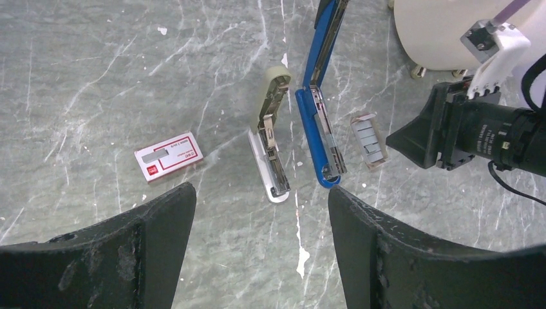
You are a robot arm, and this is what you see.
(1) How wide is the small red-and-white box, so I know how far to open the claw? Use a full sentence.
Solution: The breadth of the small red-and-white box is about 0.04 m.
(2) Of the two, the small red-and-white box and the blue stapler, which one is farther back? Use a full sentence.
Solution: Of the small red-and-white box and the blue stapler, the one with the larger depth is the blue stapler.
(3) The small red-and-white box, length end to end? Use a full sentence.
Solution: Based on the photo, the length of the small red-and-white box is estimated at 0.07 m.
